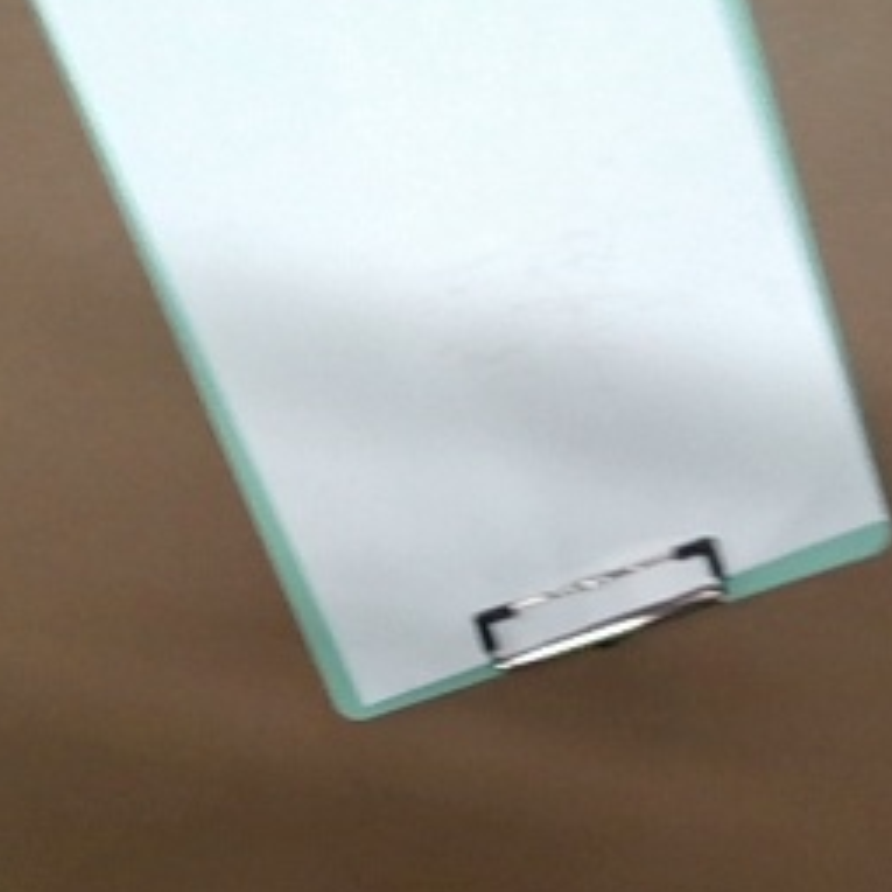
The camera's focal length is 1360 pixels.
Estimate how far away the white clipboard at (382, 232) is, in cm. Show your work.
Physical size ≈ 22.1 cm
Opposite edges: (164, 303), (770, 108)
Size in pixels = √((770 − 164)² + (303 − 108)²) = 637 px
Depth = focal length × physical size / size in pixels = 1360 × 22.1 / 637 = 47.2 cm
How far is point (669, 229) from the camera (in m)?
0.47
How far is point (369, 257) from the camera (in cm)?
47.6
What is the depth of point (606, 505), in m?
0.50
